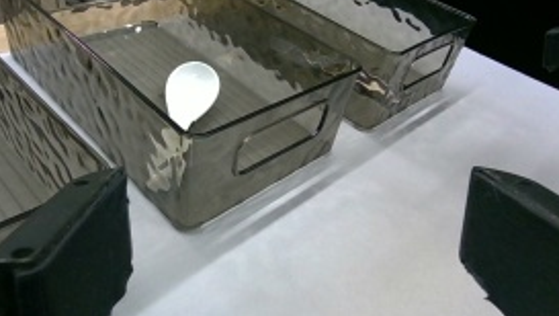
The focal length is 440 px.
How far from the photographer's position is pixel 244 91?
0.398 meters

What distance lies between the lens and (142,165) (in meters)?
0.268

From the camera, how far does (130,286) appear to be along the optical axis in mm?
234

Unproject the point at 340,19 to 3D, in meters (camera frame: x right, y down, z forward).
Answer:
(0.073, -0.166, 0.535)

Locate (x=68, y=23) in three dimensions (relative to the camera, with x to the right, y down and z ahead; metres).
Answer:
(-0.198, -0.126, 0.406)

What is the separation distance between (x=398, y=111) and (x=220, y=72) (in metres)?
0.169

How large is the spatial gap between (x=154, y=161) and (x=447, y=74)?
333 millimetres

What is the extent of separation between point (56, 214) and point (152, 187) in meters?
0.201

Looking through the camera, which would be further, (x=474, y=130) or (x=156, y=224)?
(x=474, y=130)

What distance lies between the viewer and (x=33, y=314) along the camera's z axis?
62 millimetres

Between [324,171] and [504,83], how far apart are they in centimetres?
31.1

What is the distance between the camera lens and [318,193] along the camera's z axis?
0.318 m

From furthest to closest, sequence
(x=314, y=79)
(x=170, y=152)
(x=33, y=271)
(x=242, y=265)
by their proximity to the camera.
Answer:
(x=314, y=79), (x=242, y=265), (x=170, y=152), (x=33, y=271)

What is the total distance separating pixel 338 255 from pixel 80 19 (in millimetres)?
326

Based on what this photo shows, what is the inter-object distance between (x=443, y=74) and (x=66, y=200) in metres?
0.432

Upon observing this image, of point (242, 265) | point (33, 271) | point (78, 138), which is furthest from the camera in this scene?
point (242, 265)

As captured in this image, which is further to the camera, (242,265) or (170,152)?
(242,265)

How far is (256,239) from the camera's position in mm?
276

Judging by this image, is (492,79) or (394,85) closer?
(394,85)

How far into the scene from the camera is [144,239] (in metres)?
0.259

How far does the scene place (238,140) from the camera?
247 millimetres

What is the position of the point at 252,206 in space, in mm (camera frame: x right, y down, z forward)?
(-18, 32, 296)

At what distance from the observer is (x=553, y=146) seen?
43.3 centimetres
